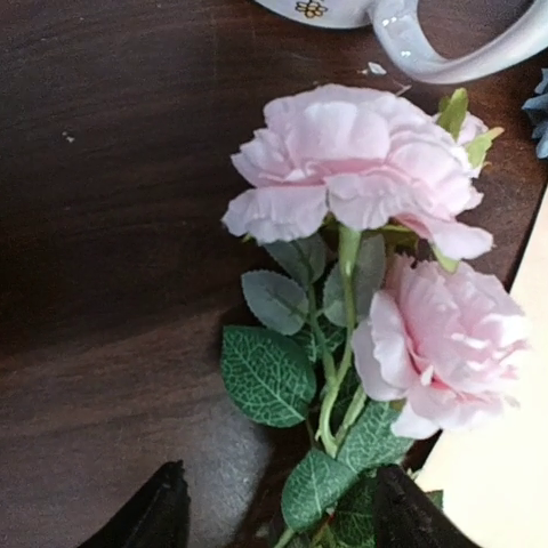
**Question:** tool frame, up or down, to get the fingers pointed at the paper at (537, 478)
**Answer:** Down.

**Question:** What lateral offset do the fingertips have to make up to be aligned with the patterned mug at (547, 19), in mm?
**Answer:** Right by 61 mm.

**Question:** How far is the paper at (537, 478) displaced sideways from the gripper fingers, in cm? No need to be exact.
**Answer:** Right by 17 cm.

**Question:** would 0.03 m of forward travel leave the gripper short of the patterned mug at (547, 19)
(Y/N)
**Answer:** N.

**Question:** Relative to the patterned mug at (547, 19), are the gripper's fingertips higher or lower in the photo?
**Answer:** Lower.

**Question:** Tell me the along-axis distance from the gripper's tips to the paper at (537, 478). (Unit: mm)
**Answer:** ~63 mm.

